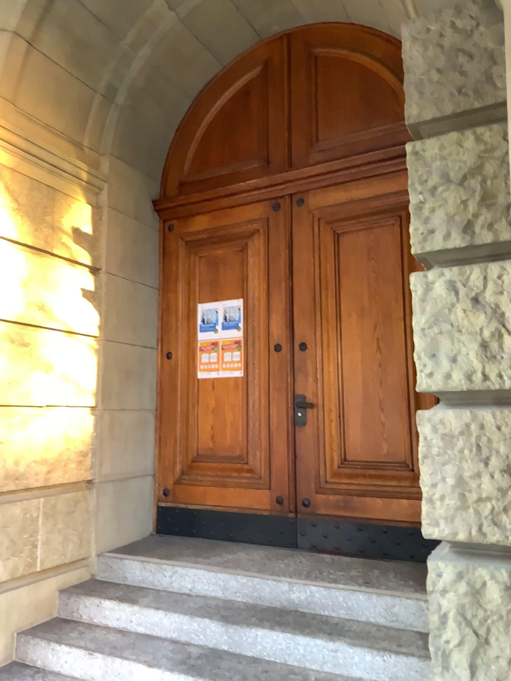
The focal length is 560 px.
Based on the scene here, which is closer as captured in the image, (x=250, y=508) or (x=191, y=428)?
(x=250, y=508)

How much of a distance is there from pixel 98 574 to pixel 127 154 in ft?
10.4

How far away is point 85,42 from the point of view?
13.0ft

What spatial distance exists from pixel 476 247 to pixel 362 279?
1907mm

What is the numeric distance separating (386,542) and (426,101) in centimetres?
265

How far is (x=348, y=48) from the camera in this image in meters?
4.24

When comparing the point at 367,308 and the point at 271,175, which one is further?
the point at 271,175

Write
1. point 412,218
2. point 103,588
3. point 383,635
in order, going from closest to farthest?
1. point 412,218
2. point 383,635
3. point 103,588

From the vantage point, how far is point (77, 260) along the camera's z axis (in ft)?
13.0

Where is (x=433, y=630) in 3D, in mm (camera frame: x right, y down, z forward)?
(607, 1006, 1911)

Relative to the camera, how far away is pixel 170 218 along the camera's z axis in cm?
478

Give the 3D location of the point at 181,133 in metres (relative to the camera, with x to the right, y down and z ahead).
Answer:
(-0.63, -1.72, 4.86)

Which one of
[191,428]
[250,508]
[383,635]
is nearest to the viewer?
[383,635]

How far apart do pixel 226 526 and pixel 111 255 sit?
2203mm

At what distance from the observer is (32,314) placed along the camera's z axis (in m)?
3.58

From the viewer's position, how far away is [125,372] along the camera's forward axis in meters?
4.30

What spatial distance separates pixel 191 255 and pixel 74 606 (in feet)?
8.75

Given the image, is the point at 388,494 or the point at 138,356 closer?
the point at 388,494

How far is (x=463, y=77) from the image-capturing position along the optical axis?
2.10 metres

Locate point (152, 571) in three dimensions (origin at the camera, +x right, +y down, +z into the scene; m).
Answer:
(-0.65, 1.52, 3.58)

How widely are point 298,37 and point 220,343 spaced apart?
2.47m

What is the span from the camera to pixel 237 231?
14.7 ft

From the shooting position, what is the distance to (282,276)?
4246 millimetres
